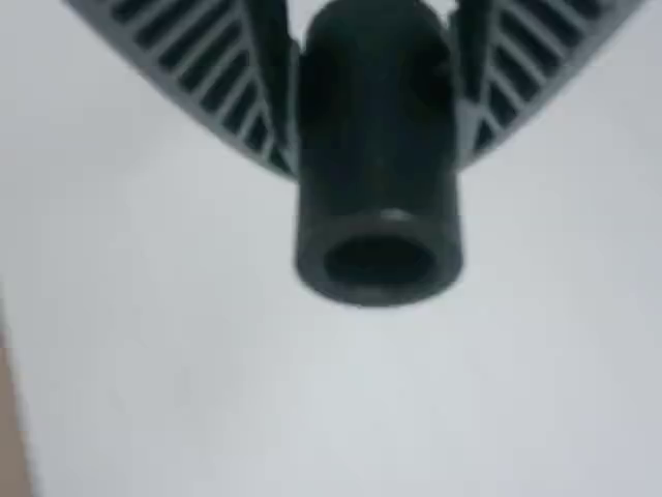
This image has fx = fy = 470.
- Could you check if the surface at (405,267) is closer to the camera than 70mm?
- no
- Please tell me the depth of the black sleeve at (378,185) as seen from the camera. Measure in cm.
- 10.1cm
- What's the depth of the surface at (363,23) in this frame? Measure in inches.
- 4.6in
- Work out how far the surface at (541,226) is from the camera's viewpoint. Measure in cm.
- 24.2cm
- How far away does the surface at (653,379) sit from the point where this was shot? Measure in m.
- 0.287m
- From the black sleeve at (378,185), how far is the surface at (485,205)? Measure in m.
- 0.148m
